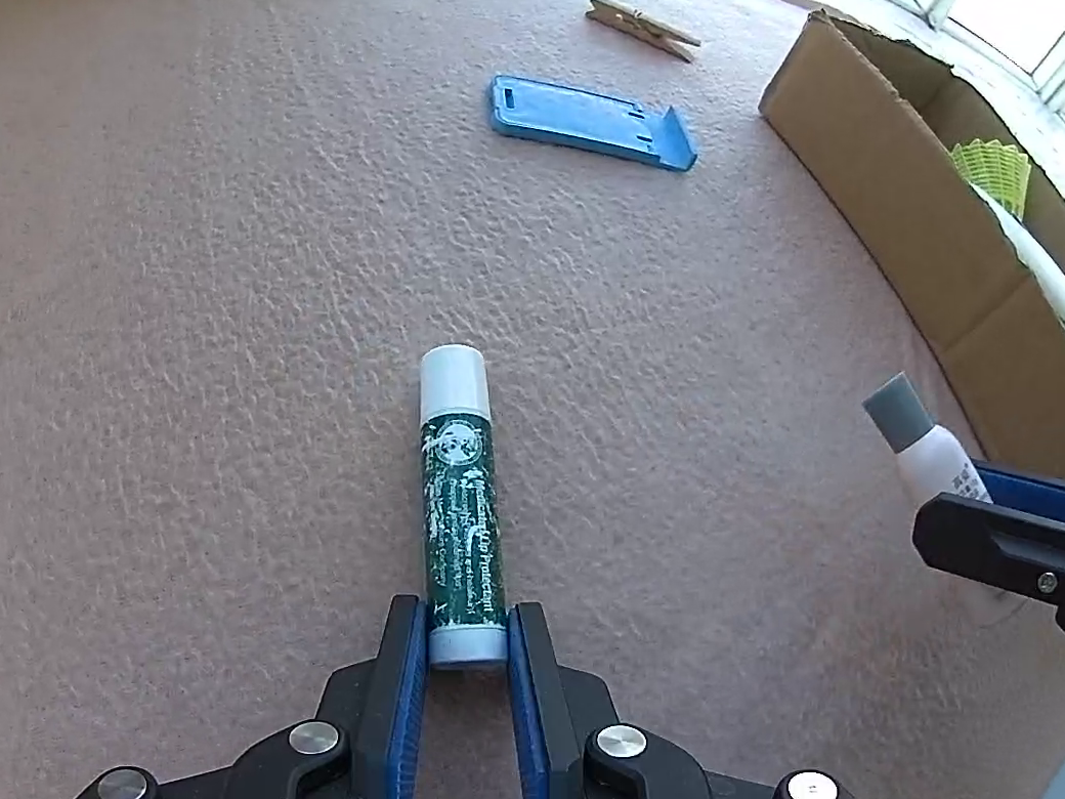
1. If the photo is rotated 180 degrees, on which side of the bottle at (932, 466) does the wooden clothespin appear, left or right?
right
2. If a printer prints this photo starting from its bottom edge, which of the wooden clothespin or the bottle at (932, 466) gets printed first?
the bottle
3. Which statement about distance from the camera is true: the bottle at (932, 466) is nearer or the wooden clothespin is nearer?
the bottle is nearer
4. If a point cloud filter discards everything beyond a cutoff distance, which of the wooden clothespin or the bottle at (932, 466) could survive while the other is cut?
the bottle
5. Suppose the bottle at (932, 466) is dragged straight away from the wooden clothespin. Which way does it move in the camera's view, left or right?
right
